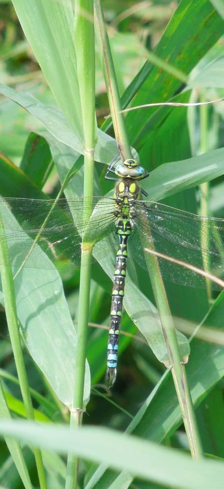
The segment joining the spot at pixel (x=15, y=240) and the green reed stem seen at (x=205, y=184) has a length of 75 millimeters.
The distance of the spot at pixel (x=59, y=384) from the spot at pixel (x=222, y=184) is about 116 millimeters.
The z-distance from the camera to the green reed stem seen at (x=205, y=184) is 211 millimeters.
Relative to the camera, the spot at pixel (x=59, y=384) sits at a depth of 150 millimeters.
The scene depth at the spot at pixel (x=15, y=240) is 164 millimeters.
The z-distance from the camera to the spot at pixel (x=2, y=171) is 182 millimeters.
